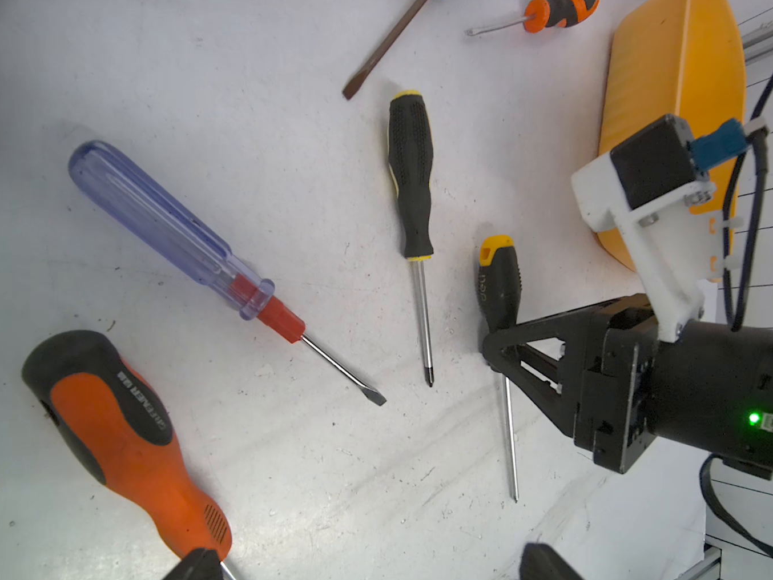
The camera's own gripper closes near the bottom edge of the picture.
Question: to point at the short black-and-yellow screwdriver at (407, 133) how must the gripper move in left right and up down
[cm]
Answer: 2.7 centimetres right, 8.8 centimetres up

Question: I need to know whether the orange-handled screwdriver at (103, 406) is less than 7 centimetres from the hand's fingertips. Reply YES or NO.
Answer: NO

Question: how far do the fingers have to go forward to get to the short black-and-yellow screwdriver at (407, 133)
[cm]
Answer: 16.6 centimetres

